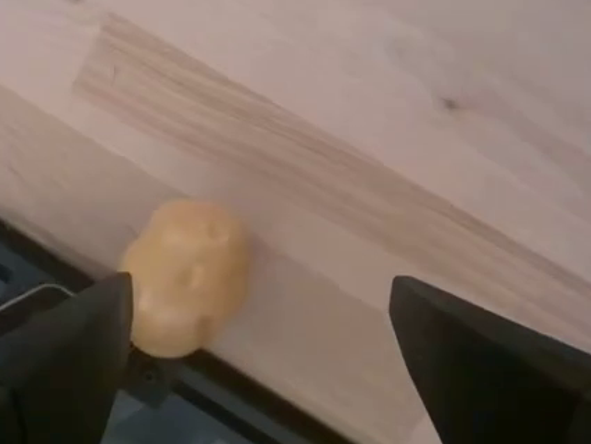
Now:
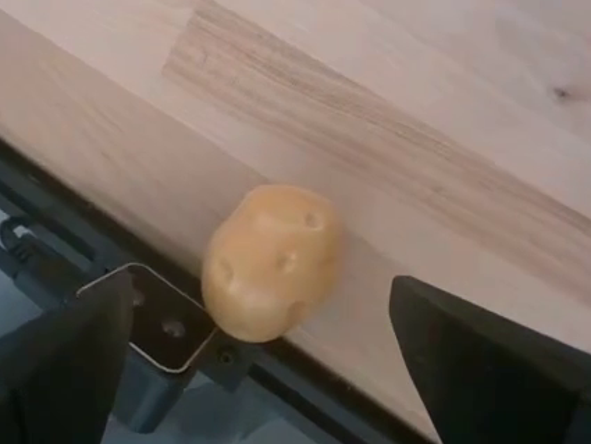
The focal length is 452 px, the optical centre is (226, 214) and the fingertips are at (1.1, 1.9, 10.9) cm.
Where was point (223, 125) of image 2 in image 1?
[134, 141]
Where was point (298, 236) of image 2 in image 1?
[204, 251]
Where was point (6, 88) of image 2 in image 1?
out of view
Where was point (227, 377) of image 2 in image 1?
[151, 395]
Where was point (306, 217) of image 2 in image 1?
[209, 232]
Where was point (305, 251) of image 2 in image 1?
[210, 265]
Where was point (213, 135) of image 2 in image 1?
[125, 151]
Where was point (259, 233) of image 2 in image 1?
[167, 248]
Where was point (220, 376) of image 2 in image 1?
[144, 394]
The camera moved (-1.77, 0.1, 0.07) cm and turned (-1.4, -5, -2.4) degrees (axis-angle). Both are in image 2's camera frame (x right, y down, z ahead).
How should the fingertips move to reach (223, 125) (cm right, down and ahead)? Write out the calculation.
Same point in image 1: (134, 141)
Lens distortion: small
Corrected for the turn = (134, 141) rotated by (1.4, 5, 2.4) degrees = (177, 128)
Parallax in x = 177 - 223 = -46 px
Pixels from centre = 177 - 226 = -49 px
Depth = (focal length * move right - pixels from centre * move ahead) / parallax = (452 * (-1.77) - (-49) * 0.07) / (-46) = (-800.04 - (-3.43)) / (-46) = -796.61 / (-46) = 17.3 cm
Right of the camera = (x - centre x) * depth / focal length = (223 - 226) * 17.3 / 452 = -0.1 cm
Down from the camera = (y - centre y) * depth / focal length = (125 - 214) * 17.3 / 452 = -3.4 cm
From the fingertips = (right, down, depth) - fingertips = (-0.1, -3.4, 17.3) - (1.1, 1.9, 10.9) = (-1.2, -5.3, 6.4) cm
Between the fingers? no
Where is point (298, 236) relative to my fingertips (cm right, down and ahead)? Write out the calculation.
Same point in image 1: (204, 251)
Lens distortion: small
Corrected for the turn = (204, 251) rotated by (1.4, 5, 2.4) degrees = (242, 240)
Parallax in x = 242 - 298 = -56 px
Pixels from centre = 242 - 226 = 16 px
Depth = (focal length * move right - pixels from centre * move ahead) / parallax = (452 * (-1.77) - 16 * 0.07) / (-56) = (-800.04 - 1.12) / (-56) = -801.16 / (-56) = 14.3 cm
Right of the camera = (x - centre x) * depth / focal length = (298 - 226) * 14.3 / 452 = 2.3 cm
Down from the camera = (y - centre y) * depth / focal length = (236 - 214) * 14.3 / 452 = 0.7 cm
From the fingertips = (right, down, depth) - fingertips = (2.3, 0.7, 14.3) - (1.1, 1.9, 10.9) = (1.2, -1.2, 3.4) cm
Between the fingers? no
